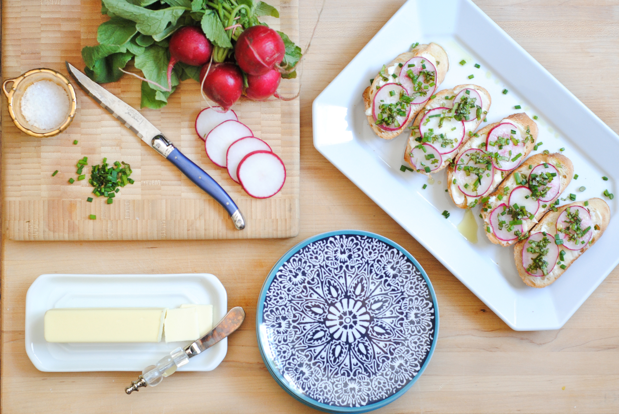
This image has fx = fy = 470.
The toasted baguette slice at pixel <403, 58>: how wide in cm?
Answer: 5.2 cm
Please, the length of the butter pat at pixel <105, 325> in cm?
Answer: 10.9 cm
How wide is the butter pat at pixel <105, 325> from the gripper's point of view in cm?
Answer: 3.1 cm
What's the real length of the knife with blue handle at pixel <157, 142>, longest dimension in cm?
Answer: 22.4 cm
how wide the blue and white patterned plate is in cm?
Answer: 17.6 cm
